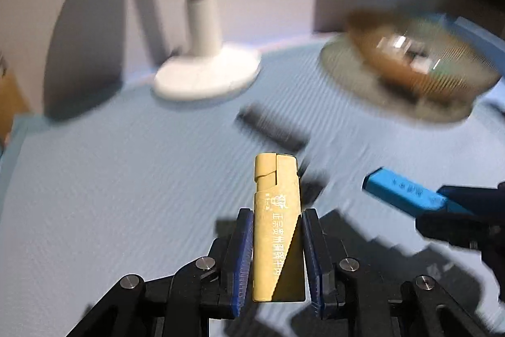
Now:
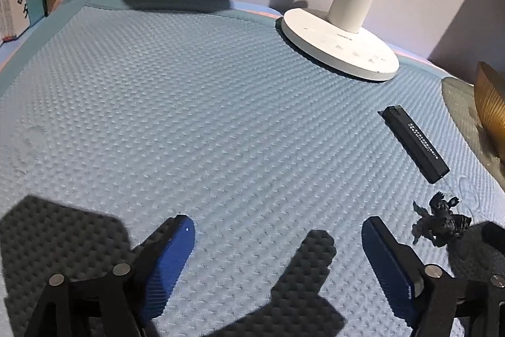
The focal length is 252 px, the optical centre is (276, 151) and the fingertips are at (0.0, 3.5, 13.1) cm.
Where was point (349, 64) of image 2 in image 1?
[210, 89]
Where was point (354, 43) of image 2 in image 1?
[214, 66]
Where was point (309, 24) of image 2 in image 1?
[173, 73]
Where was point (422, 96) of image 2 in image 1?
[291, 79]
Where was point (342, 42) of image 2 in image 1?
[202, 73]
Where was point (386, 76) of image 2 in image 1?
[244, 82]
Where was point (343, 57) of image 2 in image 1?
[204, 84]
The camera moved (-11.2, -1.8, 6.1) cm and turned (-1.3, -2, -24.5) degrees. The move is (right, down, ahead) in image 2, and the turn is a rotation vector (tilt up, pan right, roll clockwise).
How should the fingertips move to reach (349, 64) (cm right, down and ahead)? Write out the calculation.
In image 1: (210, 89)
Lens distortion: too large to triangulate
Depth by eye ≈ 23.4 cm
Right of the camera ≈ 7.4 cm
Down from the camera ≈ -8.6 cm
From the fingertips = (right, down, depth) − fingertips = (7.4, -8.6, 23.4) − (0.0, 3.5, 13.1) = (7.4, -12.1, 10.3) cm
If I closed now, would that point be between the fingertips? no
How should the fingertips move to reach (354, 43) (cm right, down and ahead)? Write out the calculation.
In image 1: (214, 66)
Lens distortion: too large to triangulate
Depth by eye ≈ 27.2 cm
Right of the camera ≈ 9.4 cm
Down from the camera ≈ -13.0 cm
From the fingertips = (right, down, depth) − fingertips = (9.4, -13.0, 27.2) − (0.0, 3.5, 13.1) = (9.4, -16.5, 14.1) cm
If I closed now, would that point be between the fingertips? no
